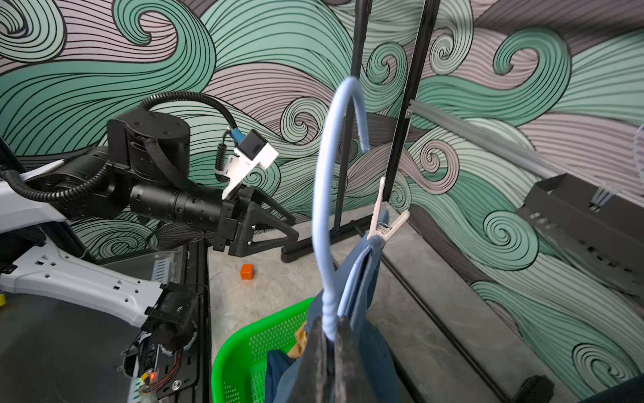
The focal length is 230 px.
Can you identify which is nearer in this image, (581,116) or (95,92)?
(581,116)

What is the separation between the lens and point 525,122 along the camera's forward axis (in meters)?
0.518

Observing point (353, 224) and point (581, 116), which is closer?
point (581, 116)

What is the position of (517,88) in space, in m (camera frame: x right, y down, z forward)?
(0.436, -0.238, 0.521)

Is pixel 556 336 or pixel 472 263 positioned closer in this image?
pixel 556 336

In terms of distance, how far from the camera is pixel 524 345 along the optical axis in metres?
0.571

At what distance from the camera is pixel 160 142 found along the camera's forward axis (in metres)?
0.242

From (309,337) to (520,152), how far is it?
0.641 m

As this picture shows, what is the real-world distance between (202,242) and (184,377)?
0.374 metres

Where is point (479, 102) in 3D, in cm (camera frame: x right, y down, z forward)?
(40.3, -23.9, 60.2)

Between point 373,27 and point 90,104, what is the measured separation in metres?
0.703

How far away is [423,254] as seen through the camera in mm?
780

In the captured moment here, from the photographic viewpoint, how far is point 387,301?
638mm

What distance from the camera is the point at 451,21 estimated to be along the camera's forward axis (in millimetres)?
630

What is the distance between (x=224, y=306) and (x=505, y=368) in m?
0.699

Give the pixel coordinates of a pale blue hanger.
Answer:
(325, 195)

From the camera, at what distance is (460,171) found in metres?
0.689

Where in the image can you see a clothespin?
(375, 225)

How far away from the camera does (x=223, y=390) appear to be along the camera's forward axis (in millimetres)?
386
